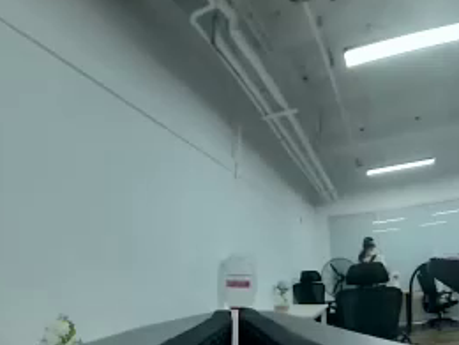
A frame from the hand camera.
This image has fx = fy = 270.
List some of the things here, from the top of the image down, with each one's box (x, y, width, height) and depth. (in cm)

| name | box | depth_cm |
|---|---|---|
| white bottle | [221, 255, 35, 53] | 205.6 |
| black fan | [321, 258, 34, 39] | 479.7 |
| black office chair | [337, 262, 66, 78] | 173.8 |
| black office chair | [293, 271, 34, 33] | 366.9 |
| green potted plant | [274, 280, 17, 31] | 298.0 |

